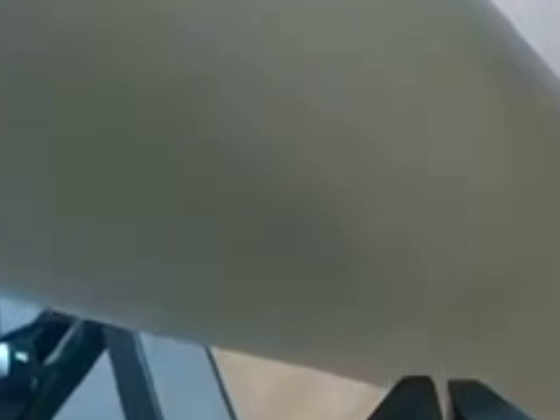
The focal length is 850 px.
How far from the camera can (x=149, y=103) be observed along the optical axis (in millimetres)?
84

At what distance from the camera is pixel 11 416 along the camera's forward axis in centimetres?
63.2

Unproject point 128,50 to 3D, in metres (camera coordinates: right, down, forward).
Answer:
(-0.013, -0.014, 0.081)

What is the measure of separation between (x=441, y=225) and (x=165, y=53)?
0.133ft

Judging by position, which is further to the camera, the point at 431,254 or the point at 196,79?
the point at 431,254

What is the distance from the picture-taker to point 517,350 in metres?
0.12

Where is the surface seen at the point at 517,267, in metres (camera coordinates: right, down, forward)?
(0.033, 0.008, 0.114)

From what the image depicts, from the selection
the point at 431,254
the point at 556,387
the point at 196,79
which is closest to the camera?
the point at 196,79

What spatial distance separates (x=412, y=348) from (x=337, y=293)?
19 millimetres

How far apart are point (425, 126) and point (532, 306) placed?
0.124 ft

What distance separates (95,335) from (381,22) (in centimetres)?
56.3

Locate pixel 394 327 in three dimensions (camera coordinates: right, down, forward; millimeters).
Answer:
(15, 16, 110)

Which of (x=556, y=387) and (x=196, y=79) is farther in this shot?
(x=556, y=387)

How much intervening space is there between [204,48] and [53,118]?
1.5 cm

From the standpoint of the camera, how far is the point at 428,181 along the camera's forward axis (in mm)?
100

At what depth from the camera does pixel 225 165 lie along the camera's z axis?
9.1 centimetres

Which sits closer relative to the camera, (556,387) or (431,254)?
(431,254)

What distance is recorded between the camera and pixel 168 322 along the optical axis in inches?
4.26

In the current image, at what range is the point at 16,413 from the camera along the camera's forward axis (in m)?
0.63

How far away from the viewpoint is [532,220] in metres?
0.11

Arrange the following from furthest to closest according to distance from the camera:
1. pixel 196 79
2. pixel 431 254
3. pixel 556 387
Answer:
pixel 556 387 → pixel 431 254 → pixel 196 79

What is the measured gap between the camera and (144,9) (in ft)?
0.26
